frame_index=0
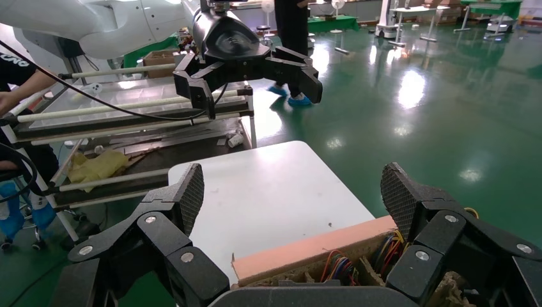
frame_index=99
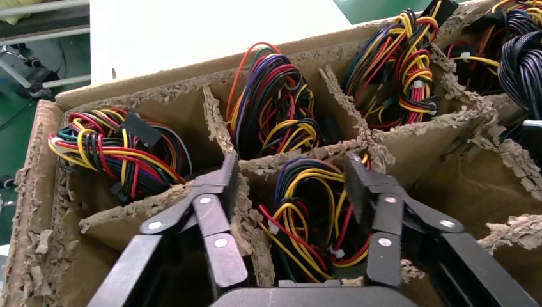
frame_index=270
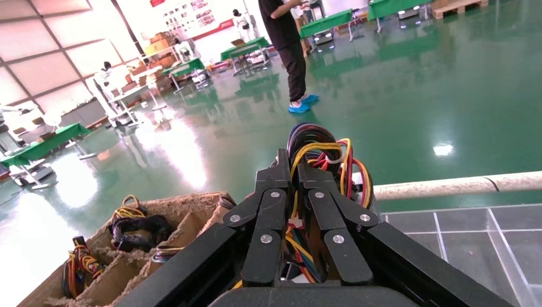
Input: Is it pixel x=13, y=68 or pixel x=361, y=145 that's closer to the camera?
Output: pixel x=361, y=145
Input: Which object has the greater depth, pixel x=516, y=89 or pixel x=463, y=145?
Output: pixel x=516, y=89
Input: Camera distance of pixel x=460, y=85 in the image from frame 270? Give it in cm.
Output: 275
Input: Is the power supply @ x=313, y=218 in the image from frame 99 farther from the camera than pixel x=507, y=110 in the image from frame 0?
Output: No.
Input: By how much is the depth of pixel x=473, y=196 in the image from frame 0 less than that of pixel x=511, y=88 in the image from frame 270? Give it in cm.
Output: 49
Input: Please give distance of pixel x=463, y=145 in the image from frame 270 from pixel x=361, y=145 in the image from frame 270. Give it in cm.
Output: 72
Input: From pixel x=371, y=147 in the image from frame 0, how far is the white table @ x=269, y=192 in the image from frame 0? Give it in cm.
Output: 183
